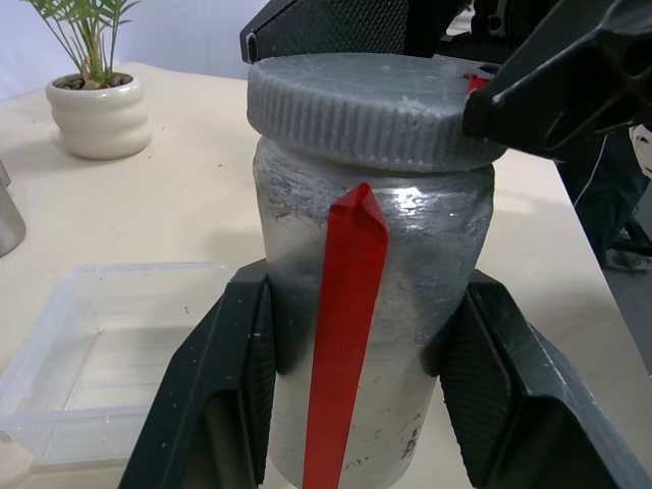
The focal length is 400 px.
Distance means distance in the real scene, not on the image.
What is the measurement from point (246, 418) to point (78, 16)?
22.06 inches

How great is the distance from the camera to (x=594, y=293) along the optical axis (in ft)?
1.07

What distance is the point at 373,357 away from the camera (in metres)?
0.07

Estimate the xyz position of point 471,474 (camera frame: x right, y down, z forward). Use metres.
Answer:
(0.025, 0.040, 0.068)

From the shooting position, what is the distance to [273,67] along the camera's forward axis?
0.07 metres

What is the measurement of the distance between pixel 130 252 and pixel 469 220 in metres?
0.32

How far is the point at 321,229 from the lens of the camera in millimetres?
63

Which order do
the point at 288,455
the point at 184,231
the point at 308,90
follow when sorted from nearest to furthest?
the point at 308,90, the point at 288,455, the point at 184,231

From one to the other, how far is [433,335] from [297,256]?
2.9 cm

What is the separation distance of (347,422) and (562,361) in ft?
0.13

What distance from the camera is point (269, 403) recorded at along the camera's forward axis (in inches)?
3.00

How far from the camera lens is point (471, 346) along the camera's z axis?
0.07m

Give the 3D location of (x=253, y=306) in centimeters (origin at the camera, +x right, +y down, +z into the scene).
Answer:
(-1.3, 1.1, 7.0)

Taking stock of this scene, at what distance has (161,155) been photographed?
0.47 m

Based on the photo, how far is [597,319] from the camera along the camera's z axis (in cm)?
30.4

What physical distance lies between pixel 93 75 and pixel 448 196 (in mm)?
541

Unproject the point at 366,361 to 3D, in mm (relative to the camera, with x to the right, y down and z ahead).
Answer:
(7, 21, 71)

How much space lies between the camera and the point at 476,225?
0.216 ft

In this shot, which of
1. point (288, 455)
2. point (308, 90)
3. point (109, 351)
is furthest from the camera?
point (109, 351)

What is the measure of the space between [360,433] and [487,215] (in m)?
0.05

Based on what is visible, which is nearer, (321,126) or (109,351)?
(321,126)

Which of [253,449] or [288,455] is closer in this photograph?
[253,449]
